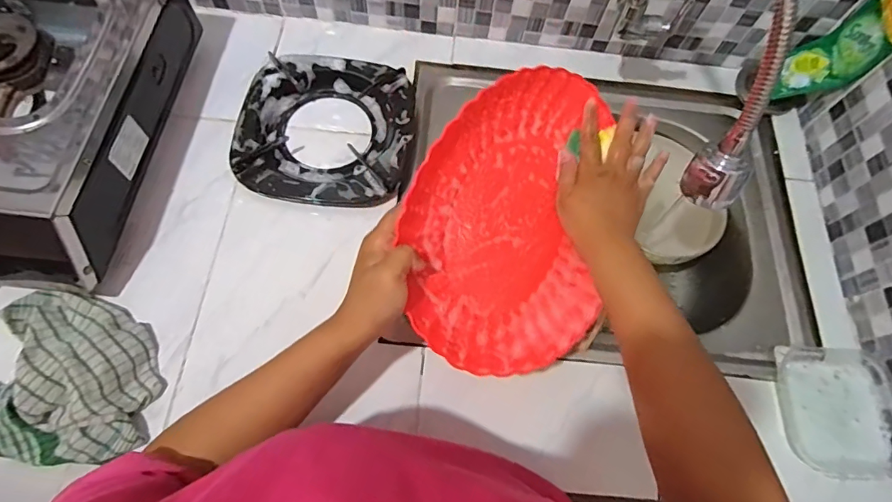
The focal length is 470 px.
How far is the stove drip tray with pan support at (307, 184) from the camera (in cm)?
59.2
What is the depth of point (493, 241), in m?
0.42
